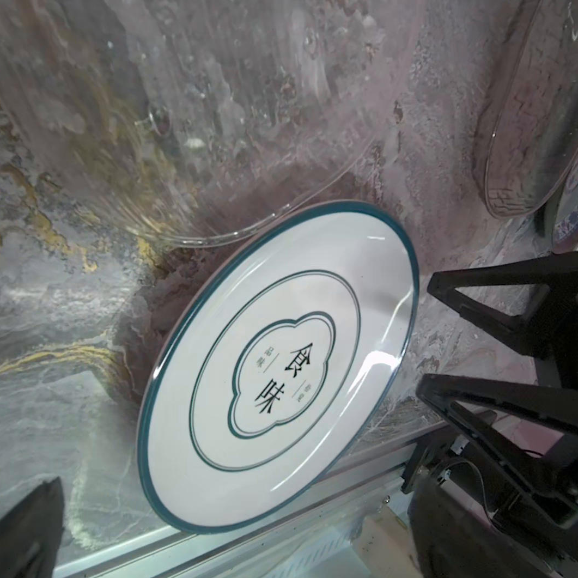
(1) Work out how far the gripper fingertips are from the plate located at (x=275, y=370).
Solution: Approximately 10.0 centimetres
